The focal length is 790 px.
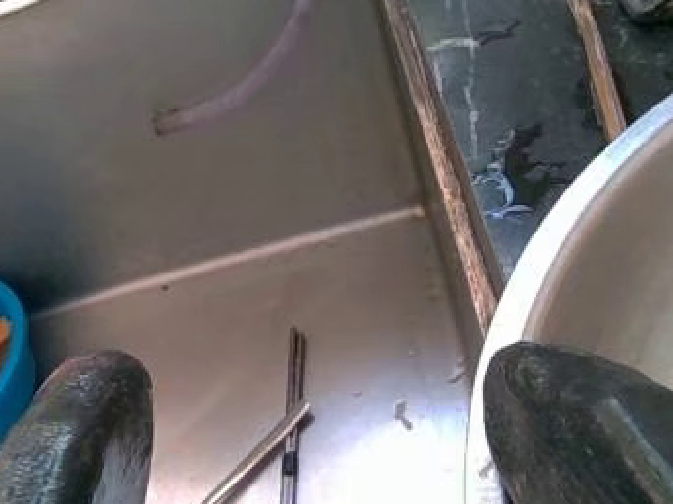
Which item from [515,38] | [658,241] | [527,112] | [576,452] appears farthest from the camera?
[515,38]

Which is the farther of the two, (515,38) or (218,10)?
(218,10)

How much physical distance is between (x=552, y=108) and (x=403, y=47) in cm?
6.9

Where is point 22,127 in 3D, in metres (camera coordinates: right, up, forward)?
(-0.193, 0.077, 0.468)

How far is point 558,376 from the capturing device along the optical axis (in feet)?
0.298

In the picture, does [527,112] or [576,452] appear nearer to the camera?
[576,452]

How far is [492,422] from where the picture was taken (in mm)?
107

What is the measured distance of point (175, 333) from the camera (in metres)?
0.535

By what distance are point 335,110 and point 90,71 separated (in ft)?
0.475

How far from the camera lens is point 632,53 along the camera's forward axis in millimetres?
211

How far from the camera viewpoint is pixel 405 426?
17.31 inches

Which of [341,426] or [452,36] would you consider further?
[341,426]

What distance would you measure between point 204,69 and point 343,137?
0.316 feet

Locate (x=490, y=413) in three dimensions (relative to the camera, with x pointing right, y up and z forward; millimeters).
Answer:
(20, -22, 108)

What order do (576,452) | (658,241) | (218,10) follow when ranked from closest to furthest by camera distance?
(576,452)
(658,241)
(218,10)

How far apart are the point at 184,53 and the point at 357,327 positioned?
0.195 metres

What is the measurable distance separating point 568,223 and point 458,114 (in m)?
0.091

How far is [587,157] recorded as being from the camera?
0.189 meters

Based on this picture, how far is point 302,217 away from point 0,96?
0.681 feet

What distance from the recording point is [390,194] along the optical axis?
20.91 inches

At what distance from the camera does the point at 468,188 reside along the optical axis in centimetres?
19.6

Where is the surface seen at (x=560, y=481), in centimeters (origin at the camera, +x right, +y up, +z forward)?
(2.4, -2.4, 8.5)

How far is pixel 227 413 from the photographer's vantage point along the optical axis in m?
0.479
